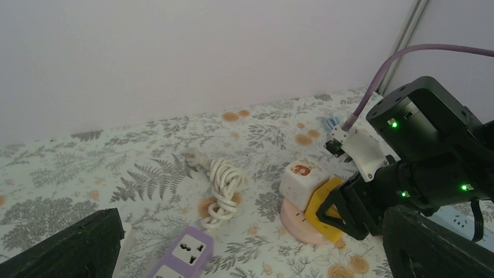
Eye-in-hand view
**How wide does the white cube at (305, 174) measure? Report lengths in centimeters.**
about 5 cm

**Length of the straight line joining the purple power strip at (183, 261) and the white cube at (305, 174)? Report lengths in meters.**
about 0.21 m

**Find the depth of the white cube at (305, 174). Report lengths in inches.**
about 17 in

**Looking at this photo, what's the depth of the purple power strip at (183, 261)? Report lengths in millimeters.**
about 359 mm

